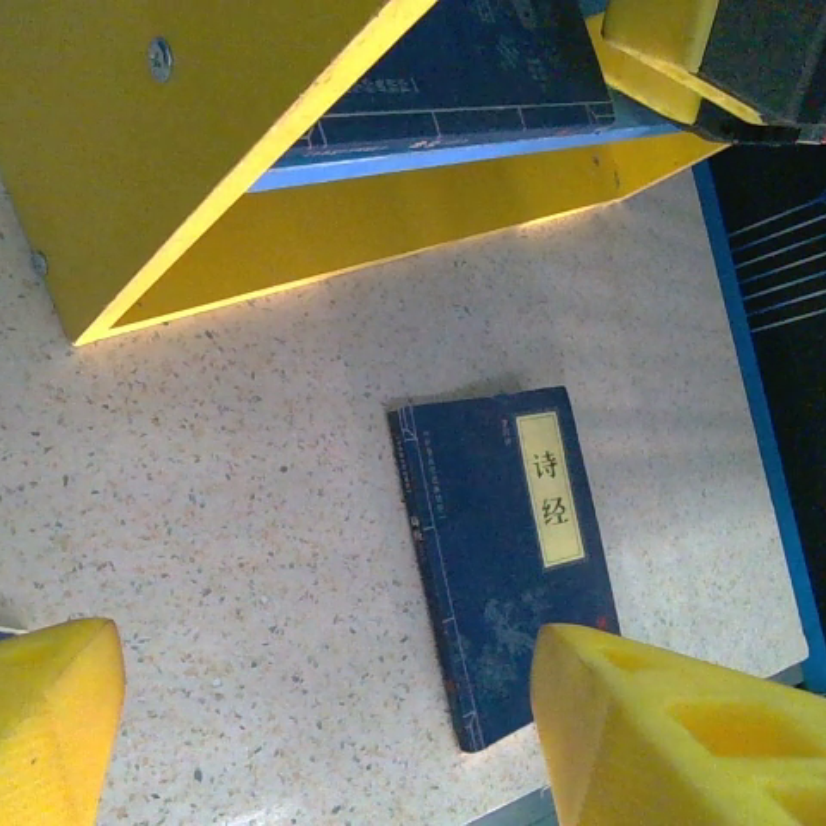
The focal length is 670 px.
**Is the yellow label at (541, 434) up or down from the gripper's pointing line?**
Move down.

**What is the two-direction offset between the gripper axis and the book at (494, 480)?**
The gripper should go 9.8 cm to the right and 14.1 cm down.

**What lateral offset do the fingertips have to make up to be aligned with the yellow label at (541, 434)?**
Probably 13.1 cm to the right.

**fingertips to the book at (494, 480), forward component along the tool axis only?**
Approx. 26.6 cm.

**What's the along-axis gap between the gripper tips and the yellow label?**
About 29.6 cm.

